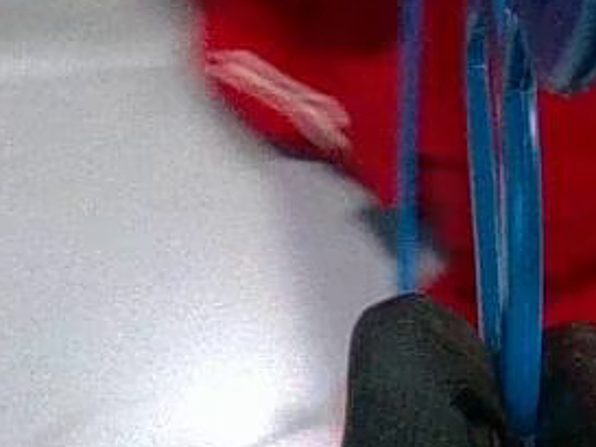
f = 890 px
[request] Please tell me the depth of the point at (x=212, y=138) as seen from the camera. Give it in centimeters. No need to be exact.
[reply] Roughly 32 cm.
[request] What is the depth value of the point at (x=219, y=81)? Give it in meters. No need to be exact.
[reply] Maybe 0.34 m.
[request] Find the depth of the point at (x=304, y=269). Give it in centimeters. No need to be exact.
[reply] 26 cm.
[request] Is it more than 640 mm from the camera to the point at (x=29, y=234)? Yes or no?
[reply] no
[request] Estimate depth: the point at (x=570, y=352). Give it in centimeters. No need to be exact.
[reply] Roughly 8 cm.
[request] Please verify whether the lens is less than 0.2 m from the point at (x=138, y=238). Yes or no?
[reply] no
